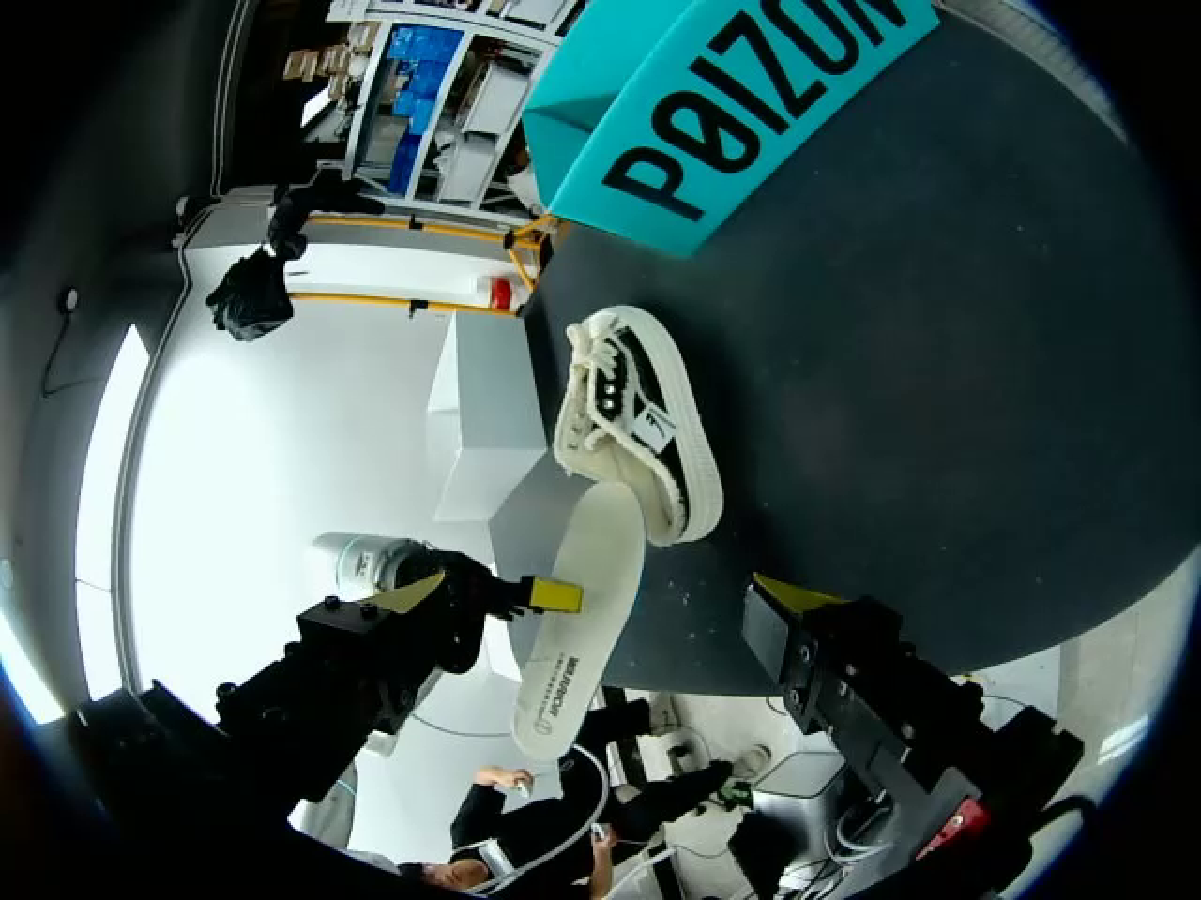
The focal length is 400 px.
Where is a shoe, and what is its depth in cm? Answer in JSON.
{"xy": [627, 426], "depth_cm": 32.1}
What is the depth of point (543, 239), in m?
2.158
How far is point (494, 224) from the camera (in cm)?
216.9
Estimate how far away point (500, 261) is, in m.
2.187
